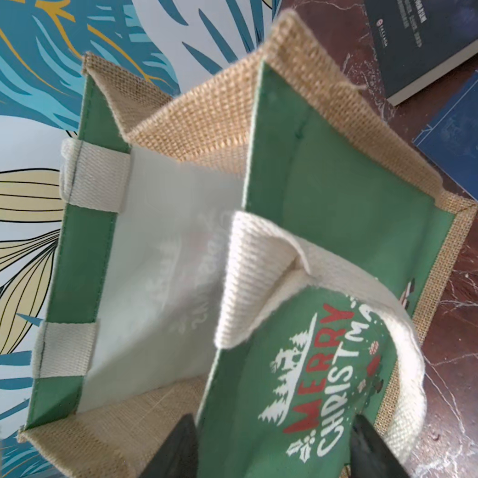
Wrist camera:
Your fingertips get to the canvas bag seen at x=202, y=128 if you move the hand 1 in to the left, 3 in up and 3 in forward.
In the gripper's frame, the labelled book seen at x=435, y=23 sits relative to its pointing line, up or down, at 5 in up.
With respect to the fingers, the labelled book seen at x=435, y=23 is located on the right.
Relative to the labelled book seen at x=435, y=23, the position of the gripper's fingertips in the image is lower.
